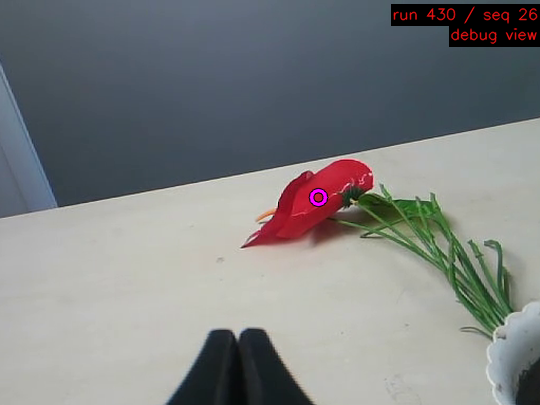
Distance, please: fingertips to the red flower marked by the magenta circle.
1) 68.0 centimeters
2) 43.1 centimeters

2

